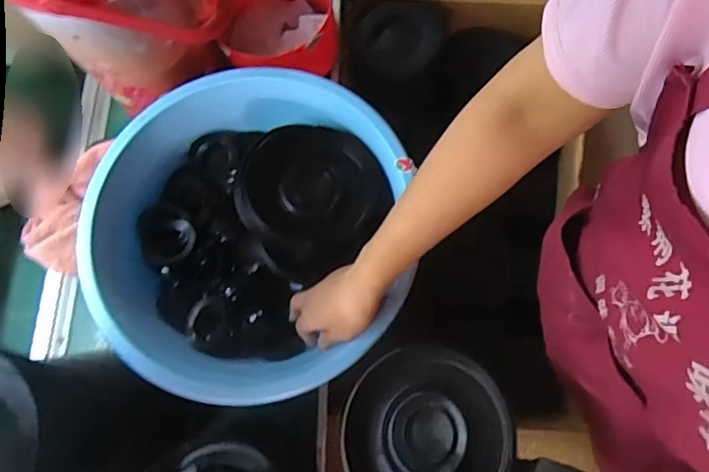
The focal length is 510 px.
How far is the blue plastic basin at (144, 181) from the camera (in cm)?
60.5
